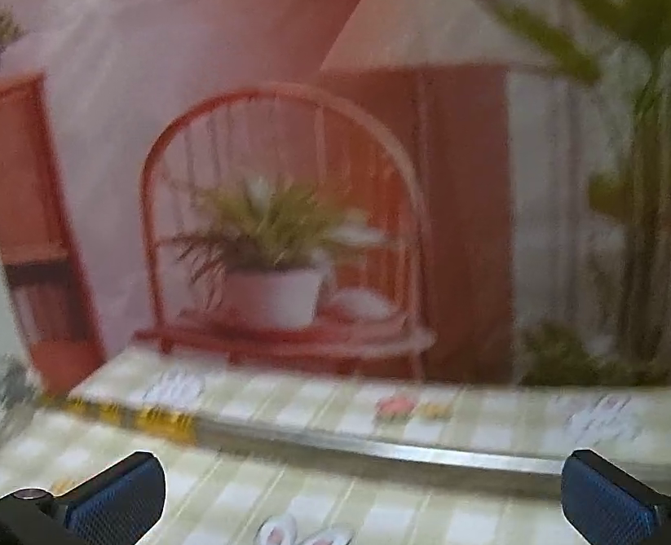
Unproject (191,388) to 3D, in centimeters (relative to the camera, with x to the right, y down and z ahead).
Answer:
(-16.9, 13.3, 68.8)

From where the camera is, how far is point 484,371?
2.697ft

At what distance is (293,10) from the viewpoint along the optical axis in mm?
712

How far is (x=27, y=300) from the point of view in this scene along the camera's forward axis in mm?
978

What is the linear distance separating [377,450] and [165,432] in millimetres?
223

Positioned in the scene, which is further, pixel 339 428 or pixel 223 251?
pixel 223 251

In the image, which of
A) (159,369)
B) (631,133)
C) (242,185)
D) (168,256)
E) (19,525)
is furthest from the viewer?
(168,256)

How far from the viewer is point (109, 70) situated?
79.9 centimetres

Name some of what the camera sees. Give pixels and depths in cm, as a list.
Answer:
- checked bunny-print cloth (474, 526): 42.5 cm
- long metal blade (392, 450): 49.5 cm

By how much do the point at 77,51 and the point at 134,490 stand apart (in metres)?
0.85

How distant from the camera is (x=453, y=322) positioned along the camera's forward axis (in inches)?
31.94

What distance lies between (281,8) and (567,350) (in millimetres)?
582

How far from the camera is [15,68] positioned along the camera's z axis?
32.72 inches

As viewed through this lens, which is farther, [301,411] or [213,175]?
[213,175]

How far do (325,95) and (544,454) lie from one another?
19.44 inches

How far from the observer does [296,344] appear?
878 mm

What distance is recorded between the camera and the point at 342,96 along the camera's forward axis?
73.6 centimetres

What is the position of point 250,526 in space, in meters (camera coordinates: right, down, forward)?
(-0.070, 0.202, 0.456)
